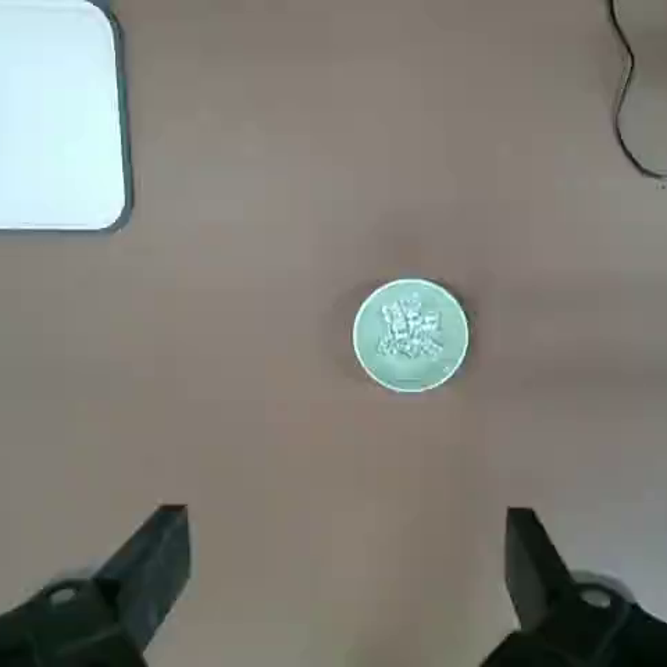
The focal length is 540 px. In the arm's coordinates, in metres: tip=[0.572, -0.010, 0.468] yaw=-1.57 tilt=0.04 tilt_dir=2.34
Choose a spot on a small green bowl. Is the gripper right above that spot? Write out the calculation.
Small green bowl: at (410, 336)
Where the gripper would land: (390, 324)
Error right in the picture ≈ 0.022 m
Error up in the picture ≈ -0.013 m
Picture right, in the arm's axes = (cos(yaw), sin(yaw)) = (cos(-1.57), sin(-1.57)) = (0.001, -1.000)
Picture up, in the arm's axes = (-sin(yaw), cos(yaw)) = (1.000, 0.001)
Move = error right × picture right + error up × picture up = 0.022 × (0.001, -1.000) + (-0.013) × (1.000, 0.001) = (-0.013, -0.022) m
Target = tip + move = (0.572, -0.010) + (-0.013, -0.022) = (0.559, -0.032) m
Length of the move = √((-0.013)² + (-0.022)²) = 0.026 m
Lined up (within 0.02 m)? 0.026 ≥ 0.02, so no
